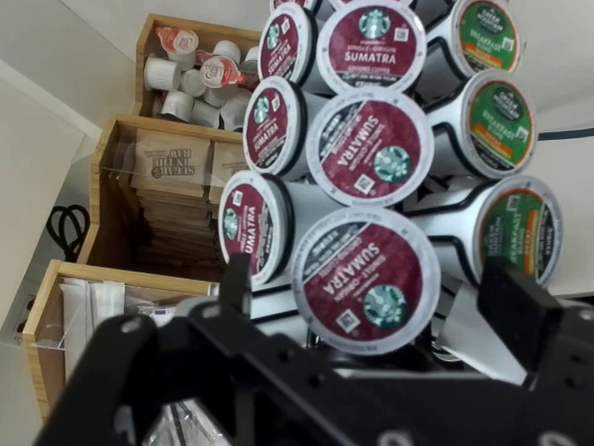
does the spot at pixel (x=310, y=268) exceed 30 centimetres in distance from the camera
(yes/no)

no

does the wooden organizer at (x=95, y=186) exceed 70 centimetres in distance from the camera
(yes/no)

no

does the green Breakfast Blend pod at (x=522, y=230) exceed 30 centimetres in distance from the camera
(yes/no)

no

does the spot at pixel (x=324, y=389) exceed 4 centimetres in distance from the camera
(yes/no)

yes

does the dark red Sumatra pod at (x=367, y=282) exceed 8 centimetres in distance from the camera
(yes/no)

yes

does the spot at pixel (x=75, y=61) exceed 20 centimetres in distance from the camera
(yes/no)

yes

